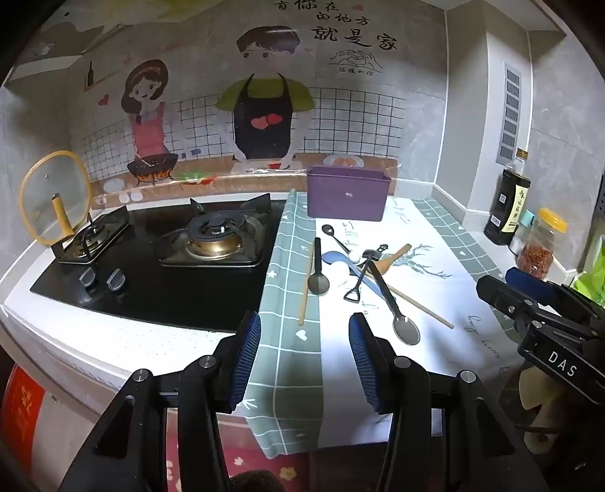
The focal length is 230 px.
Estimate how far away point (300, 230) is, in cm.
47.6
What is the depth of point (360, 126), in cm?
56.9
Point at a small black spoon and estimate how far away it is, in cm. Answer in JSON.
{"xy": [335, 237], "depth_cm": 46.6}
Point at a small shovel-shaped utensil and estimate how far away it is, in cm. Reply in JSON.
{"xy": [359, 280], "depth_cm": 35.2}
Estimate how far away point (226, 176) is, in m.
0.64
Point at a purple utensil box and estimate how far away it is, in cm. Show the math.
Location: (347, 193)
Edge pixels: (307, 190), (387, 195)
Span in pixels = sqrt((387 - 307)**2 + (195 - 190)**2) = 80 px
Real span ~ 18.1 cm
Depth = focal length * real span / span in pixels = 230 * 18.1 / 80 = 52.0 cm
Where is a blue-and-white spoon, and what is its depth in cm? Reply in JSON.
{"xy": [337, 261], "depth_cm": 37.8}
